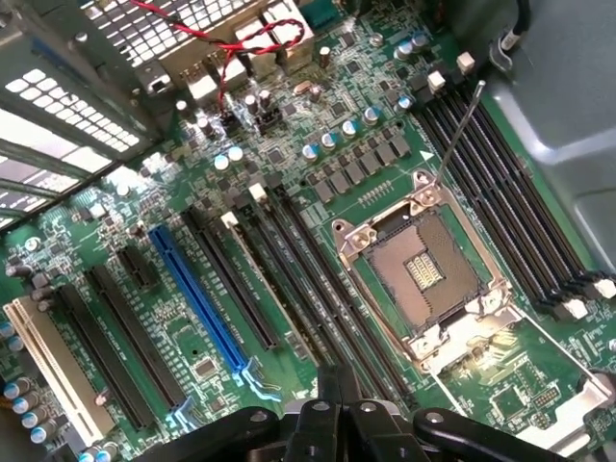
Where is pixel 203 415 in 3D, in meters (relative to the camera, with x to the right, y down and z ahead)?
(-0.058, 0.101, 0.211)

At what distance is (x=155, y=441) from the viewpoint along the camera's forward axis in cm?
21.0

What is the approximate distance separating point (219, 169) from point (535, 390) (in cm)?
22.3

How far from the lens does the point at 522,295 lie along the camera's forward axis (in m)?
0.22

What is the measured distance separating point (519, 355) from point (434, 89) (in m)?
0.16

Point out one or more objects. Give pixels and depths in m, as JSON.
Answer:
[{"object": "open processor socket", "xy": [423, 265], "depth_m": 0.220}]

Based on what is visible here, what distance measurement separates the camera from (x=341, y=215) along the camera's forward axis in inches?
8.61

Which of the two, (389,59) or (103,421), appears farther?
(389,59)

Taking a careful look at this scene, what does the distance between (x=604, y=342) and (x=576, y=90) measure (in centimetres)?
14.8

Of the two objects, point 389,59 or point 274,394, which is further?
point 389,59

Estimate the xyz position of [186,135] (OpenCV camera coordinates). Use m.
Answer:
(-0.070, -0.058, 0.217)

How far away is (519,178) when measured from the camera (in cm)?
21.9

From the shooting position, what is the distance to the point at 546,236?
0.22 m

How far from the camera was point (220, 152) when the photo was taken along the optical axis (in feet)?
0.71

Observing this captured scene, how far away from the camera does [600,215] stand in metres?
0.20

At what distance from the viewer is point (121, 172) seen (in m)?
0.21

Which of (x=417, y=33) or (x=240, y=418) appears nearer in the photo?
(x=240, y=418)

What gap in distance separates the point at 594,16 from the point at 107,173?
245 millimetres
